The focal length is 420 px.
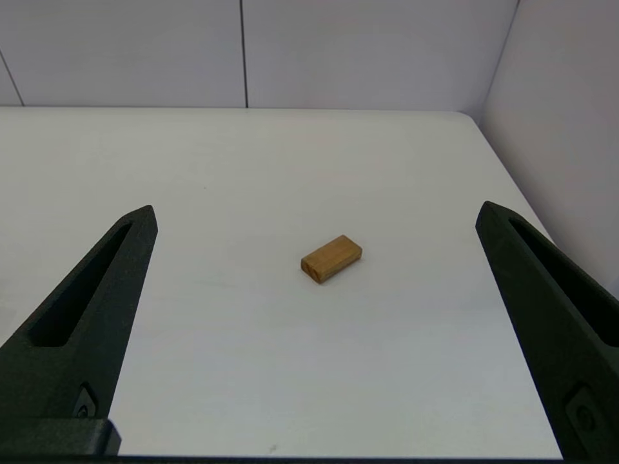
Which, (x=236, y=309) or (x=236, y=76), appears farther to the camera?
(x=236, y=76)

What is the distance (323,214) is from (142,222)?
0.413 meters

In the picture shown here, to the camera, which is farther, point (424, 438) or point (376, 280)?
point (376, 280)

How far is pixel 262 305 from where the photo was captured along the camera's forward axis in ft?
1.331

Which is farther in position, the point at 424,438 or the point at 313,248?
the point at 313,248

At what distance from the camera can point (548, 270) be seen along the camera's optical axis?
10.2 centimetres

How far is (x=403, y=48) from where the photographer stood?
0.679 meters

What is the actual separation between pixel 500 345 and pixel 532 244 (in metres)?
0.315

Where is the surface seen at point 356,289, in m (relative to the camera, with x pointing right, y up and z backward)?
(0.047, -0.058, -0.426)

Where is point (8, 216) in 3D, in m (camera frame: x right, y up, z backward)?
(-0.378, 0.020, -0.491)

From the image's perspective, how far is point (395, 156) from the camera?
63.2cm

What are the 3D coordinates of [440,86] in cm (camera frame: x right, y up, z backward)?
(21.9, 24.7, -72.4)

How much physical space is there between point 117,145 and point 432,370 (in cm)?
55.1

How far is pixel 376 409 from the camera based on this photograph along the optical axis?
13.08 inches

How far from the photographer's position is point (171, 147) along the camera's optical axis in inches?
24.92

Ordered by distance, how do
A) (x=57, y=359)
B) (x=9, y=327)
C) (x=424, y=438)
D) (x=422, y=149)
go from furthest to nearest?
1. (x=422, y=149)
2. (x=9, y=327)
3. (x=424, y=438)
4. (x=57, y=359)

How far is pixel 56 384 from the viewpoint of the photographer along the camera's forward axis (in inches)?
2.59

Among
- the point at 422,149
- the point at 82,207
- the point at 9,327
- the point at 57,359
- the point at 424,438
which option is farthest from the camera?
the point at 422,149

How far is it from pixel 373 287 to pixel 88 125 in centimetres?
56.2

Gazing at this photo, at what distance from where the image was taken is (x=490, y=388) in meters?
0.352

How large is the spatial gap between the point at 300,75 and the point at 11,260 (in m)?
0.506

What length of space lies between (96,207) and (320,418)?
381 millimetres

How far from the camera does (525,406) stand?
1.121 feet
